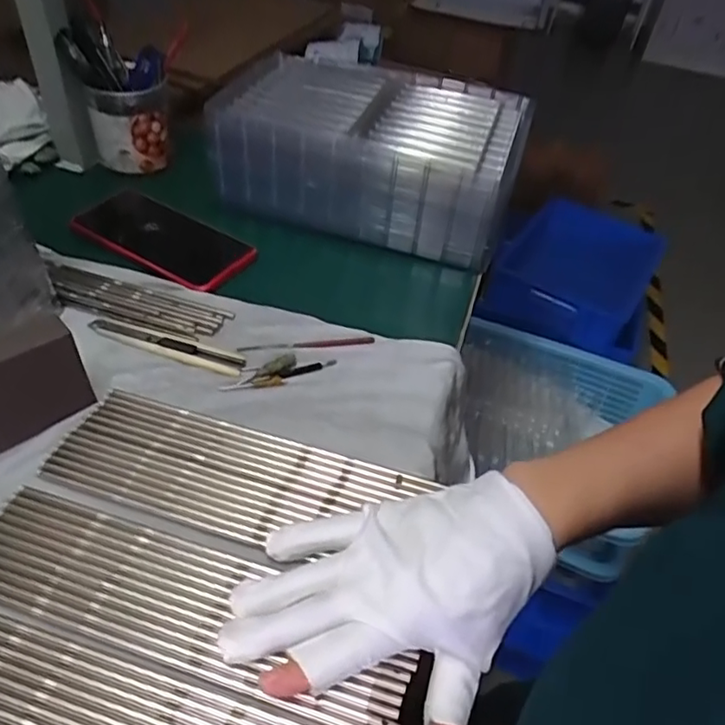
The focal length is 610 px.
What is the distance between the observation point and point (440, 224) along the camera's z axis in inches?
20.93

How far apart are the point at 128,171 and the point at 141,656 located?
1.544 feet

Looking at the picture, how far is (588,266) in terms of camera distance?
1464mm

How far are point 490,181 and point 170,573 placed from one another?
15.09 inches

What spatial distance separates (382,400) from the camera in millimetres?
439

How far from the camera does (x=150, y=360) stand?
0.450 metres

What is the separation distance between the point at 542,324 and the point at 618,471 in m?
1.084

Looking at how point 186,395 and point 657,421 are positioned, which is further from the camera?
point 186,395

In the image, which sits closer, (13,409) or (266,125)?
(13,409)

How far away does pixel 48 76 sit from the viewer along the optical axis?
55.0 centimetres

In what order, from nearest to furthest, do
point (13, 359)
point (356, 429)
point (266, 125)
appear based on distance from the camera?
point (13, 359)
point (356, 429)
point (266, 125)

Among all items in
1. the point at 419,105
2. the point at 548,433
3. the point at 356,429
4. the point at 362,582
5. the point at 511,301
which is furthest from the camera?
the point at 511,301

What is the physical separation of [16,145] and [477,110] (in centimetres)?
45.6

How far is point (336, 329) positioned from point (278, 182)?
6.25 inches

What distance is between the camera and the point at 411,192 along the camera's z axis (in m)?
0.526

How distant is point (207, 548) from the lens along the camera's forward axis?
1.153ft

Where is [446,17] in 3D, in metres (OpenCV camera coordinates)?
(0.205, -0.837, 1.470)

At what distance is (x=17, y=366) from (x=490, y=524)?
28.7 cm

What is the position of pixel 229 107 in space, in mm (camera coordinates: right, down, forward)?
(-117, -225, 534)

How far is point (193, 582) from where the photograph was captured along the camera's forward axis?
33.7 centimetres

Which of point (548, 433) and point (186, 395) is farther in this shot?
point (548, 433)

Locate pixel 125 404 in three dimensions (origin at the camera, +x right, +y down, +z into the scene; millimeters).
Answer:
(-163, 29, 417)

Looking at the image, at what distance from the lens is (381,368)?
18.10 inches
